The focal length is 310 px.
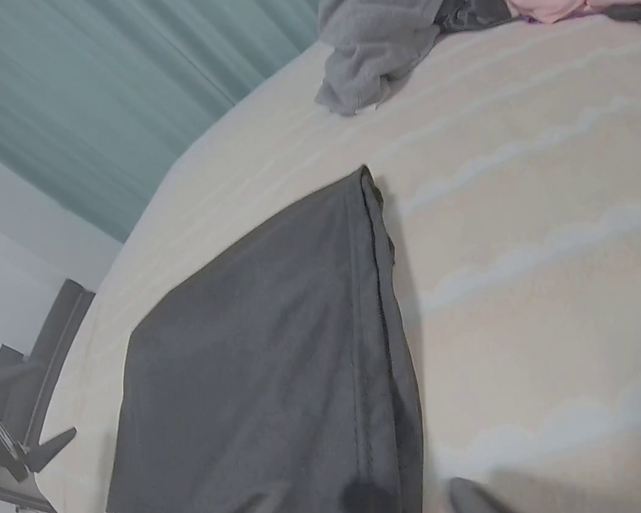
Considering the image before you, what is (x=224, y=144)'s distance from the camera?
2.643 ft

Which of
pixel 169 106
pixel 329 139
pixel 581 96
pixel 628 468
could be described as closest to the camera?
pixel 628 468

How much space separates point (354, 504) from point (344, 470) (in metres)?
0.015

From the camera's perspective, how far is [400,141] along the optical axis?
0.837 feet

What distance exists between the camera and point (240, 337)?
20.2 cm

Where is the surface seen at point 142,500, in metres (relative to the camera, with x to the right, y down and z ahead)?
(-0.149, 0.182, 0.187)

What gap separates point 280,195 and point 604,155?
283mm

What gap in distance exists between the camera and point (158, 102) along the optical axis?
62.60 inches

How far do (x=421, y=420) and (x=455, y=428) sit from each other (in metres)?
0.015

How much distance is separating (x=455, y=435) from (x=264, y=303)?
0.143 metres

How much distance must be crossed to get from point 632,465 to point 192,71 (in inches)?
73.93

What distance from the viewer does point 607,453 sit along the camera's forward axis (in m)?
0.061

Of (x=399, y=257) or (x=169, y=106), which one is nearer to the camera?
(x=399, y=257)

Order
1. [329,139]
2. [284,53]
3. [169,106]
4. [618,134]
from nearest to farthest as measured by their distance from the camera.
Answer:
[618,134] < [329,139] < [284,53] < [169,106]

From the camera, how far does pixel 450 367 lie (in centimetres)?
11.8

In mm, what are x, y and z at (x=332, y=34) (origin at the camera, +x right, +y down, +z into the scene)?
(8, -265, 348)

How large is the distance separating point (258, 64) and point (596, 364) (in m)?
1.709

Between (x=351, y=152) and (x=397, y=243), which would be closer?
(x=397, y=243)

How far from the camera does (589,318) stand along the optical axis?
0.301 ft

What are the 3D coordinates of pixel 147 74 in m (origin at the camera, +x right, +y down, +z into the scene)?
(-0.892, -0.959, 1.474)

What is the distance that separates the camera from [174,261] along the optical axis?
0.473 m

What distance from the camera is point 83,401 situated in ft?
1.558
